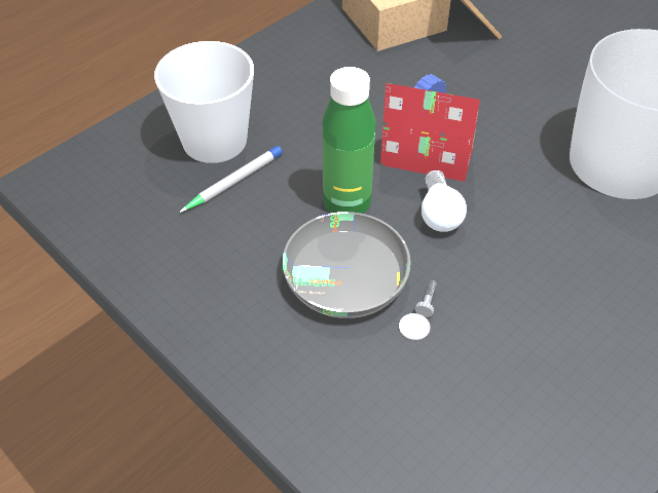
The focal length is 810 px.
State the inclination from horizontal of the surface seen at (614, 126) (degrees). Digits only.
88
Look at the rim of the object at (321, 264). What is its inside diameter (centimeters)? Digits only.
9.9
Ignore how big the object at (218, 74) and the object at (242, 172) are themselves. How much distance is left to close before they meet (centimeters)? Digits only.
1.9
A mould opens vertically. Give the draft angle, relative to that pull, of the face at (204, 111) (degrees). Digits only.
9
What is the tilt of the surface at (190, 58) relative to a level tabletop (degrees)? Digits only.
81
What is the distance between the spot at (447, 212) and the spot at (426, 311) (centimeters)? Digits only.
8.9
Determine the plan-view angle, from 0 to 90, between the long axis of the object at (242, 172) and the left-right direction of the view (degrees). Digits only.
43
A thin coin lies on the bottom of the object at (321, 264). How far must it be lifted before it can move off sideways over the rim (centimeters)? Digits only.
1.6
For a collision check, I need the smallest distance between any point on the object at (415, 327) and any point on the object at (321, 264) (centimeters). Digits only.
1.5
